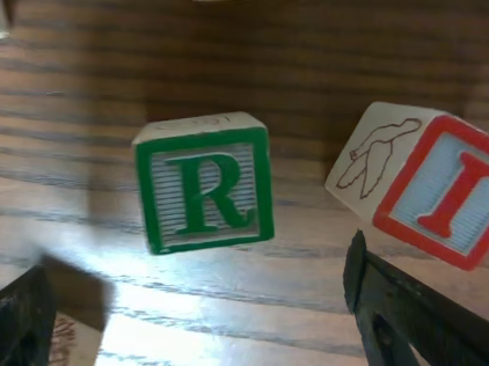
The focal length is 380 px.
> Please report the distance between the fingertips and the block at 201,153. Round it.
around 4 centimeters
